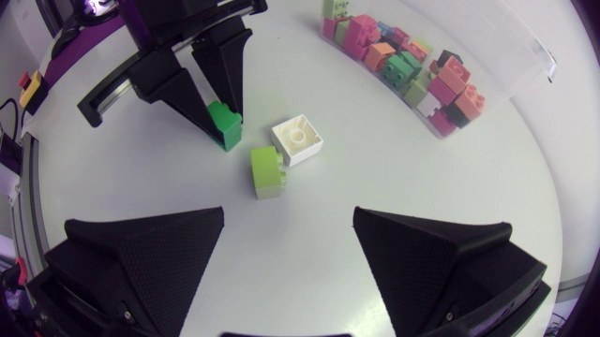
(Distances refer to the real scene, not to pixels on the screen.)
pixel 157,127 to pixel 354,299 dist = 9.8 inches.
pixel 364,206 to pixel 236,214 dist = 4.3 inches.
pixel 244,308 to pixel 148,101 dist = 6.4 inches.
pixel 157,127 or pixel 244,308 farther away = Pixel 157,127.
